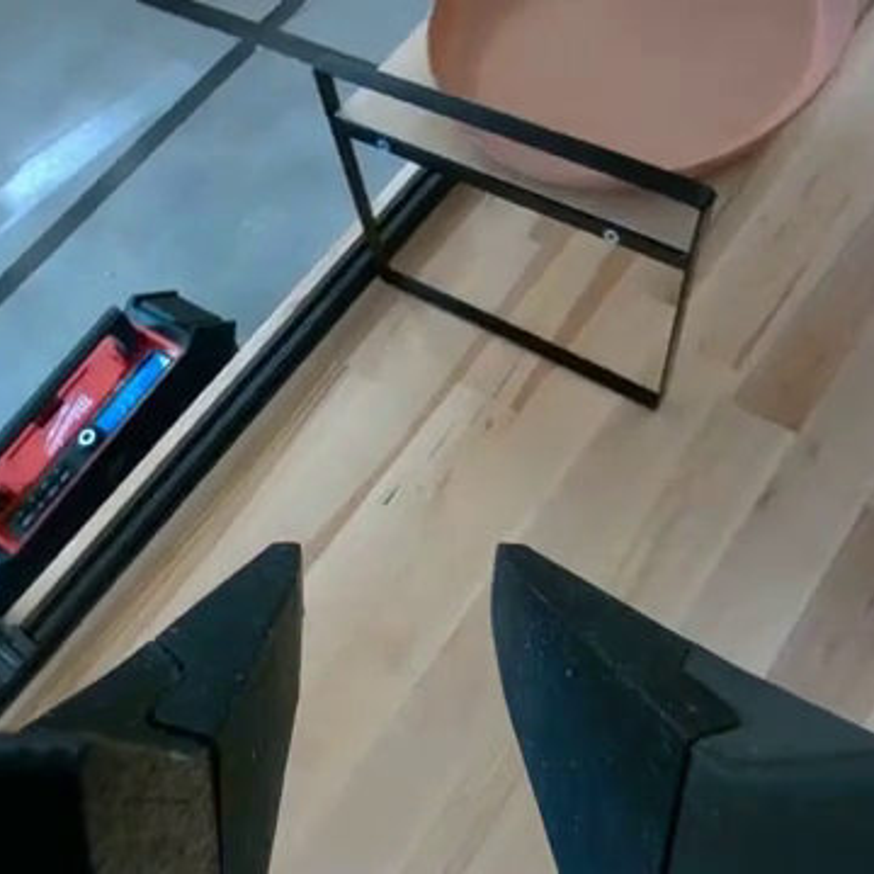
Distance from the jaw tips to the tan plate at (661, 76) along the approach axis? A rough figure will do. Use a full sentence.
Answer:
Along the gripper's pointing direction, the tan plate at (661, 76) lies ahead of the fingertips by 12 inches.
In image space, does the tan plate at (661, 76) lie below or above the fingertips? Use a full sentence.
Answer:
The tan plate at (661, 76) appears above the fingertips in the picture.
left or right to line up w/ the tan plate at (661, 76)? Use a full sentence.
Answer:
For alignment with the tan plate at (661, 76), the direction of travel is right.
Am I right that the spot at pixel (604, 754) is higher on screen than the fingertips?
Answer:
No.
